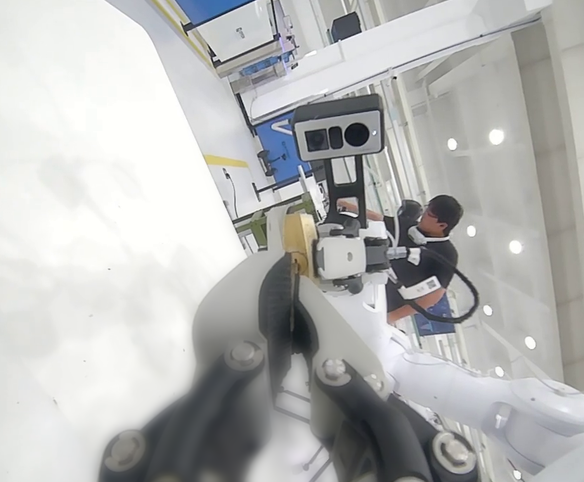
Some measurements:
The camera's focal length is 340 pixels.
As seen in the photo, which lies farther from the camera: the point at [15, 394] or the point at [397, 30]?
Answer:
the point at [397, 30]
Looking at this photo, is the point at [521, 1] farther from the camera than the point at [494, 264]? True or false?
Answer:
false
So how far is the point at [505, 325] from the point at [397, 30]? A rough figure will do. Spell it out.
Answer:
four hundred forty centimetres
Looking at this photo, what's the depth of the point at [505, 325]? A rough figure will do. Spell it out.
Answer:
five hundred five centimetres
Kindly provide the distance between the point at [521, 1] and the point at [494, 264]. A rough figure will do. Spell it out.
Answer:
three hundred thirty-four centimetres
